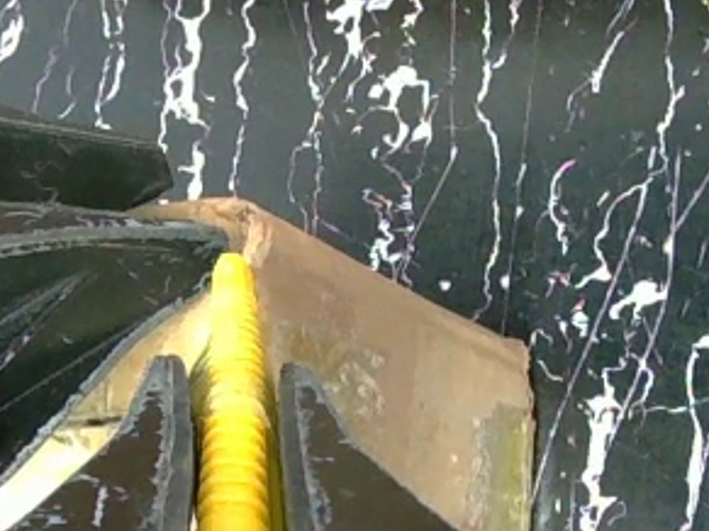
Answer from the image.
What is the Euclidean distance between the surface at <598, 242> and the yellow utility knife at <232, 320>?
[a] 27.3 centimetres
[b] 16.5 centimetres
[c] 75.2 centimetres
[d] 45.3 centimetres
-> [a] 27.3 centimetres
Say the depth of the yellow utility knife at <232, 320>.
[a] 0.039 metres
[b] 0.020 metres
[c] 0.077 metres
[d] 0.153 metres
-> [d] 0.153 metres
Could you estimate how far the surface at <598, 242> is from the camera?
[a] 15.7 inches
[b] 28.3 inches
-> [a] 15.7 inches
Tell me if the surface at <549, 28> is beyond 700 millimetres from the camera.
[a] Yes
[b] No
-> [b] No
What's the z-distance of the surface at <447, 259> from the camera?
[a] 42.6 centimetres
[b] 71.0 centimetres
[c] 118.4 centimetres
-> [a] 42.6 centimetres
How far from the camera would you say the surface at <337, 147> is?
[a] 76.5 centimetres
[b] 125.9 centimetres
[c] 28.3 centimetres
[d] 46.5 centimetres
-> [d] 46.5 centimetres
